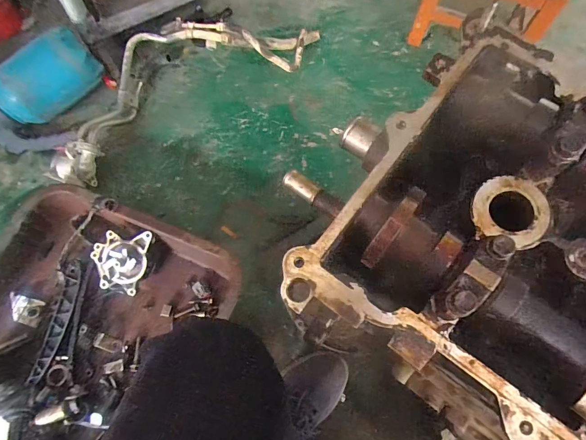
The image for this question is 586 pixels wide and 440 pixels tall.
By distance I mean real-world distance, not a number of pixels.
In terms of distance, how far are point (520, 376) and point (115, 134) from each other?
0.844m

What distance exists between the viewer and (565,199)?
0.197 m

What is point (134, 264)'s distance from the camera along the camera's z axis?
637mm

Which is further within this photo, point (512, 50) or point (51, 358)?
point (51, 358)

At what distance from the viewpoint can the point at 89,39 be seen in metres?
0.831

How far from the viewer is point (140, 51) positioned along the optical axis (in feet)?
2.905

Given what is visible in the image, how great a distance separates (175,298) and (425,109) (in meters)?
0.619

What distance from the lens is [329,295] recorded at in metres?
0.200

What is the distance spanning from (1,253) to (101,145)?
27.8cm

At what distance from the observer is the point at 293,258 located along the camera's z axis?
0.683ft

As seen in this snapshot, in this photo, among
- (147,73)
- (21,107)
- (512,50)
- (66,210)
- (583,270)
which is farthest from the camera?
(147,73)

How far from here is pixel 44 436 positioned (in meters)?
0.573

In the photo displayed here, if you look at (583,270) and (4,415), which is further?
(4,415)

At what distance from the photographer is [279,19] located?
1038mm

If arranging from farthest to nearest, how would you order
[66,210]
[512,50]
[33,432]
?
[66,210], [33,432], [512,50]

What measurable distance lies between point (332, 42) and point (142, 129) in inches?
22.41

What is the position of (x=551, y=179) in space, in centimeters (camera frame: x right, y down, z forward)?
(14.7, -2.3, 20.1)

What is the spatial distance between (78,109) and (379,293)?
92.8 centimetres

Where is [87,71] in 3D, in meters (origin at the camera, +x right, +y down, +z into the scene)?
(-0.482, -0.348, 0.848)

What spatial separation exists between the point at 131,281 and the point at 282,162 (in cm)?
40.7

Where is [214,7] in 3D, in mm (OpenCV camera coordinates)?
(-216, -583, 988)

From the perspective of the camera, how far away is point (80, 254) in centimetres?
70.3
